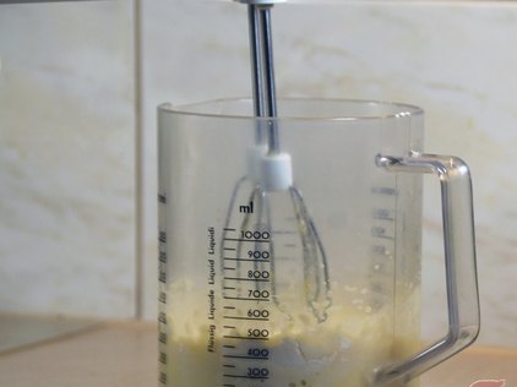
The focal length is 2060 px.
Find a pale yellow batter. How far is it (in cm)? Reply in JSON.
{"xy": [293, 381], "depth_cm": 93.7}
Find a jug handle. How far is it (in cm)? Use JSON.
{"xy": [453, 262], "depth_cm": 94.8}
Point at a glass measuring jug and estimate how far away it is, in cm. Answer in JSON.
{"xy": [364, 259], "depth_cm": 94.8}
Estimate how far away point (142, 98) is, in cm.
125.6
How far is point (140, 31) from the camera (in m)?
1.248
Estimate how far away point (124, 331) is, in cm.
127.1
